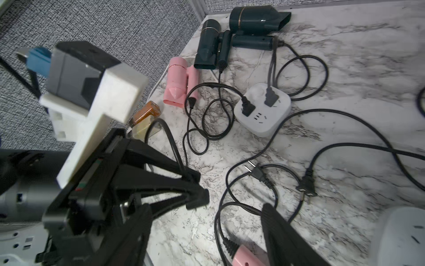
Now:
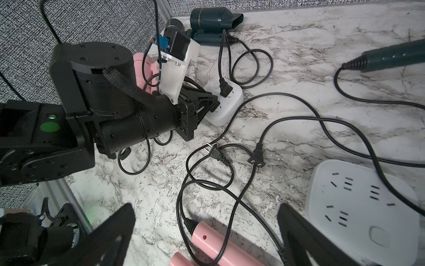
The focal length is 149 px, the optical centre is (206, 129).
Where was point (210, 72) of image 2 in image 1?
[249, 78]
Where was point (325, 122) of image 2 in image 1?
[399, 155]
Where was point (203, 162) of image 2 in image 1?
[242, 179]
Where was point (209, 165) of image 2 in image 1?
[248, 183]
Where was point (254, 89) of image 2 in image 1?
[303, 103]
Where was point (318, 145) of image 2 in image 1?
[389, 181]
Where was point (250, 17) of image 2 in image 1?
[299, 15]
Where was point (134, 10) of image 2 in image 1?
[170, 11]
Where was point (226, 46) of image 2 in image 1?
[269, 49]
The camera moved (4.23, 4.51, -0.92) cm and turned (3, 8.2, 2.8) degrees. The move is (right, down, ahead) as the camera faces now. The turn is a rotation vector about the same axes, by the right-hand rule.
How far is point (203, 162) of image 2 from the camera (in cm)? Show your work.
In image 1: (242, 179)
Lens distortion: small
Without the rotation = (242, 179) rotated by (-3, -8.2, -2.8) degrees = (223, 185)
Parallax in y = 185 − 162 = 23 px
Pixels from centre = 185 − 129 = 56 px
Depth = (focal length × move down − pixels from centre × move ahead) / parallax = (149 × 4.51 − 56 × (-0.92)) / 23 = (671.99 − (-51.52)) / 23 = 723.51 / 23 = 31.5 cm
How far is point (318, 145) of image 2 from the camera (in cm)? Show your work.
In image 1: (389, 181)
Lens distortion: small
Without the rotation = (389, 181) rotated by (-3, -8.2, -2.8) degrees = (348, 174)
Parallax in x = 348 − 318 = 30 px
Pixels from centre = 348 − 206 = 142 px
Depth = (focal length × move right − pixels from centre × move ahead) / parallax = (149 × 4.23 − 142 × (-0.92)) / 30 = (630.27 − (-130.64)) / 30 = 760.91 / 30 = 25.4 cm
